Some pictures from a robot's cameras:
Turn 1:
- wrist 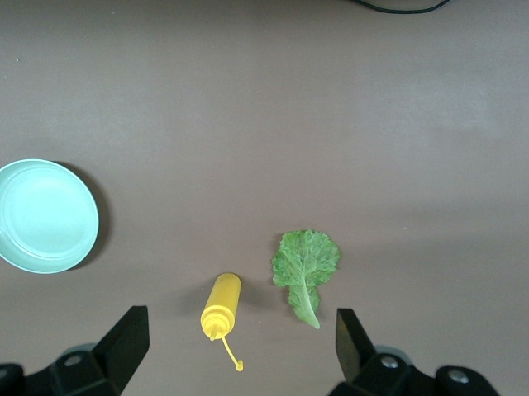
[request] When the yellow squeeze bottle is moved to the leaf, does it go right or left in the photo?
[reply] right
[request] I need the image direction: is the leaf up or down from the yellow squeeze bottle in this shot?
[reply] up
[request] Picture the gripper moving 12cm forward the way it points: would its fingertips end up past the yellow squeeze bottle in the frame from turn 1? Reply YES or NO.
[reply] NO
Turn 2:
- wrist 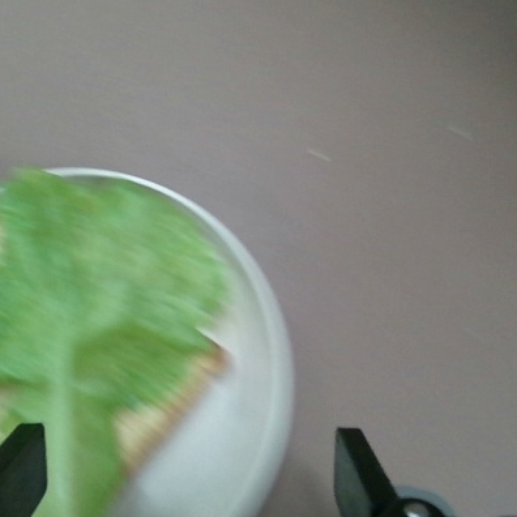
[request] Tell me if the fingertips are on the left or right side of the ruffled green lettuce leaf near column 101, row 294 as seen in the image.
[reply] right
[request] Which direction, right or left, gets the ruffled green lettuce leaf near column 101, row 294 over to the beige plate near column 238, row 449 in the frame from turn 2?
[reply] right
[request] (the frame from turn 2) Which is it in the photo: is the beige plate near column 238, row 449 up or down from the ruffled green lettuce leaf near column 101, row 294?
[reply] down
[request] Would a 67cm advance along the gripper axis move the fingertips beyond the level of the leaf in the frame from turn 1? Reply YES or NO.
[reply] YES
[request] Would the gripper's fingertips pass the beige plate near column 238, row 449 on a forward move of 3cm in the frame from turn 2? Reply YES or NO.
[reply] NO
